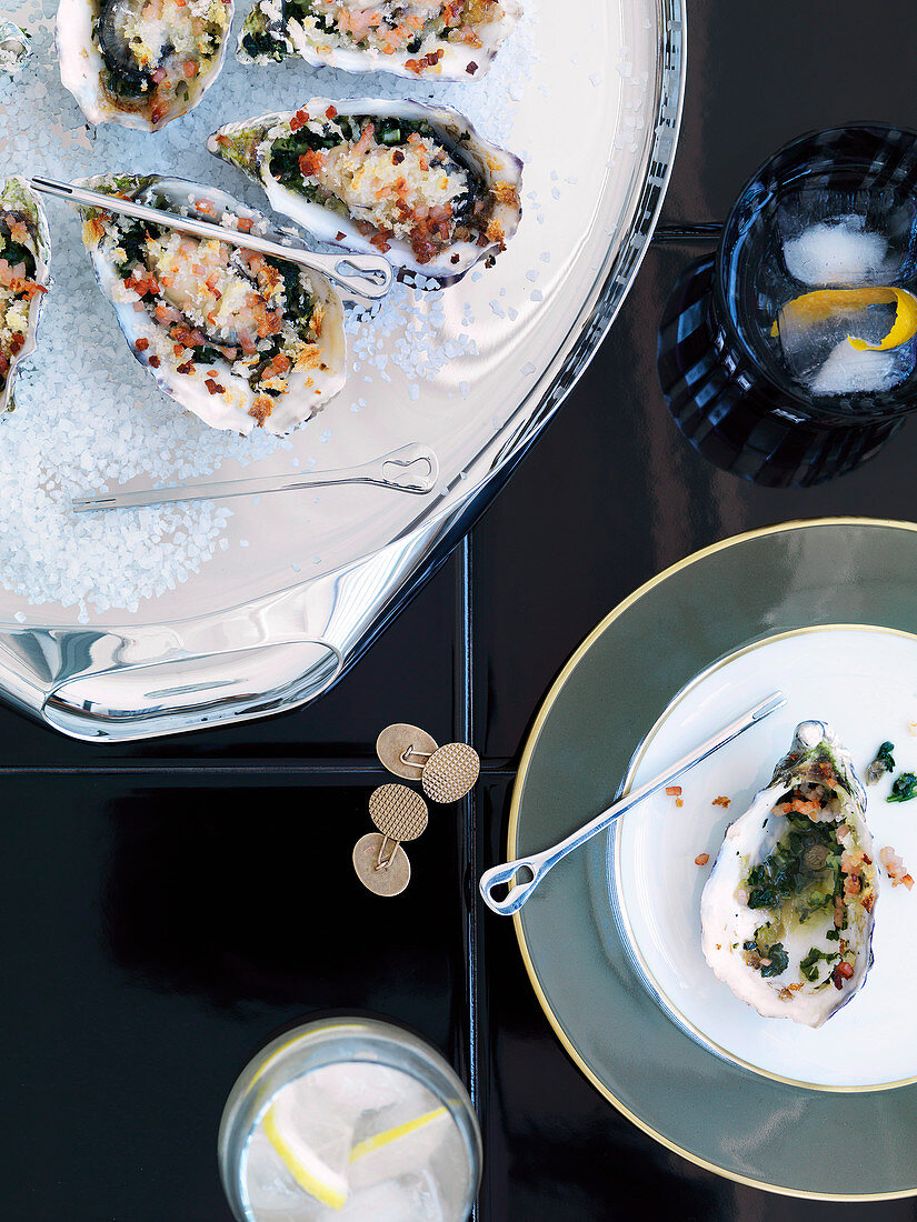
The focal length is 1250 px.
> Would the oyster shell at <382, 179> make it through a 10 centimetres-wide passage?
yes
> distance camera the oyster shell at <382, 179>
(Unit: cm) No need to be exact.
37 centimetres
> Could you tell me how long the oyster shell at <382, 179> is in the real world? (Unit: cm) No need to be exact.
9 centimetres
